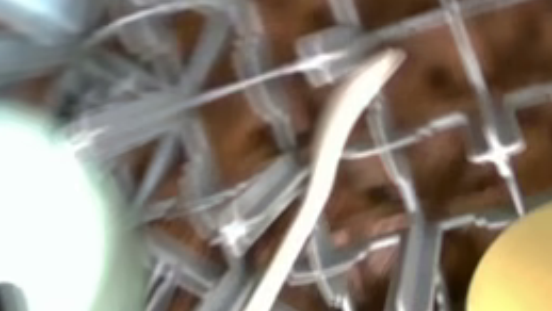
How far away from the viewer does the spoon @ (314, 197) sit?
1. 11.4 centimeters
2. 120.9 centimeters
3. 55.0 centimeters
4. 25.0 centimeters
4
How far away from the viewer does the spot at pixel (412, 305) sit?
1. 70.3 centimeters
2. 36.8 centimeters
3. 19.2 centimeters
3
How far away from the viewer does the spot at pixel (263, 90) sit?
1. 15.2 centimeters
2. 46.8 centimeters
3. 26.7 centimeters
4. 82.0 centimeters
3
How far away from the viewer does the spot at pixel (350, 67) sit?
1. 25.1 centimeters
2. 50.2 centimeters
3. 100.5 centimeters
1
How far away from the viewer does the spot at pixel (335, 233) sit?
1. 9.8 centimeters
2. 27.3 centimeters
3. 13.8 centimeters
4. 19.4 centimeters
2
